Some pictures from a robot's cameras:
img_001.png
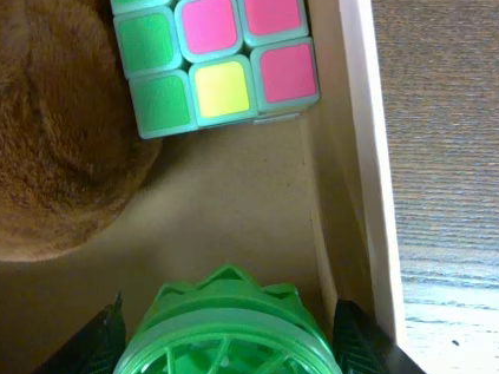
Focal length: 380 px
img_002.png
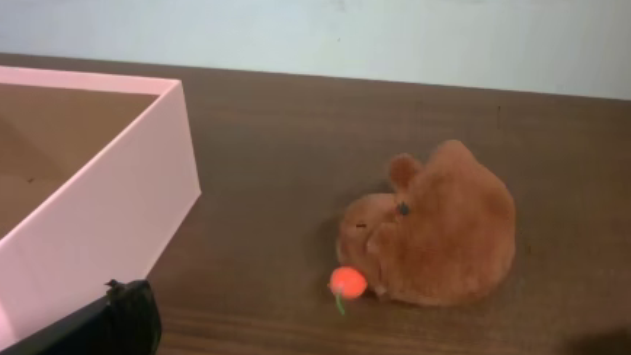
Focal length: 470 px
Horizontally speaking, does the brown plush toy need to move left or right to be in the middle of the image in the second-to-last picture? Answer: right
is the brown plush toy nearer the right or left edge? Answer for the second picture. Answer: right
